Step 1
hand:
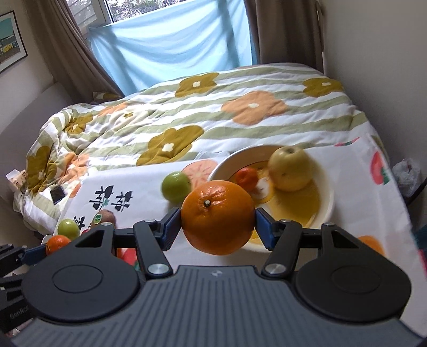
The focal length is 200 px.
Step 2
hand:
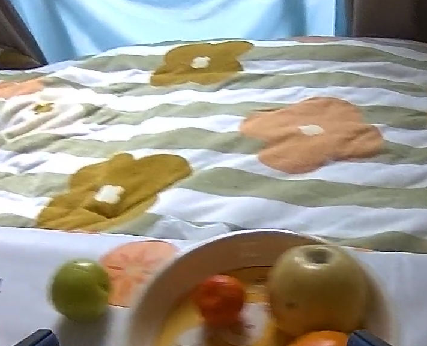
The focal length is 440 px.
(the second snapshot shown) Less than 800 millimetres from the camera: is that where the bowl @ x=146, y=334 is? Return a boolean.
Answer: True
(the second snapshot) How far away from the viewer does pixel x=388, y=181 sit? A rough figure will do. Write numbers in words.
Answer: Seven hundred forty-six millimetres
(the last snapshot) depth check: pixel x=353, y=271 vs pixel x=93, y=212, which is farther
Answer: Pixel x=93, y=212
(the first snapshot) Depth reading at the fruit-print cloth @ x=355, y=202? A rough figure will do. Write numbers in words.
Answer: Two hundred sixty-four millimetres
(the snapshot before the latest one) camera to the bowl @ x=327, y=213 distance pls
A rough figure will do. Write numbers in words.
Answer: Two hundred thirty-five millimetres
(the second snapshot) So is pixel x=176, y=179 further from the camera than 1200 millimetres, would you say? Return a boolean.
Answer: False
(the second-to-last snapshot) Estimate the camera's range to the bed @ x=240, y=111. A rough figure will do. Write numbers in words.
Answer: Eight hundred forty-three millimetres
